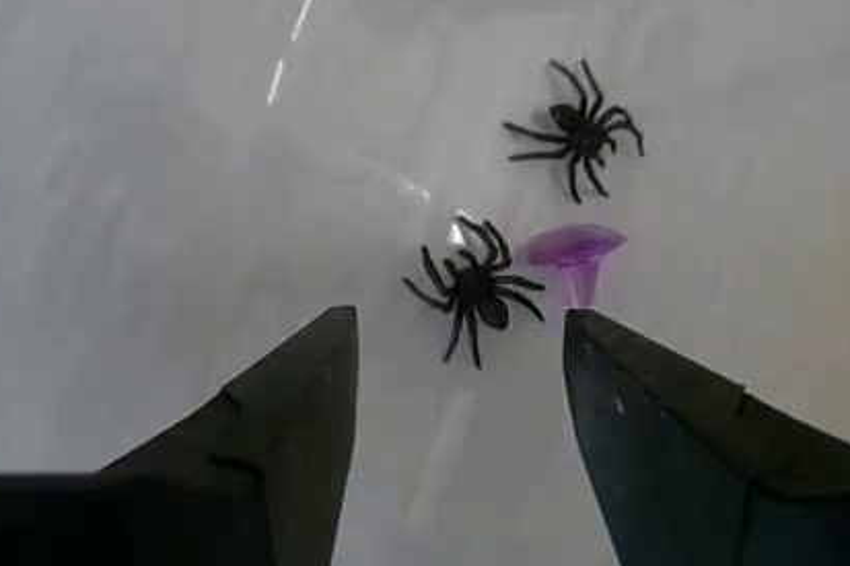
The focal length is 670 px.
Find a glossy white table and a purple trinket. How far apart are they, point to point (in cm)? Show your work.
Glossy white table: at (112, 153), depth ≈ 13.9 cm
Purple trinket: at (577, 248), depth ≈ 16.0 cm
Gap in the image plane ≈ 10.5 cm
Depth gap = 16.0 - 13.9 = 2.1 cm
Straight-line distance = sqrt(gap in the image plane^2 + depth gap^2) = sqrt(10.5^2 + 2.1^2) = 10.7 cm
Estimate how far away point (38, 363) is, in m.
0.14
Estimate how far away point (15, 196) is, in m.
0.14
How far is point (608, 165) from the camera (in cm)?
16.2
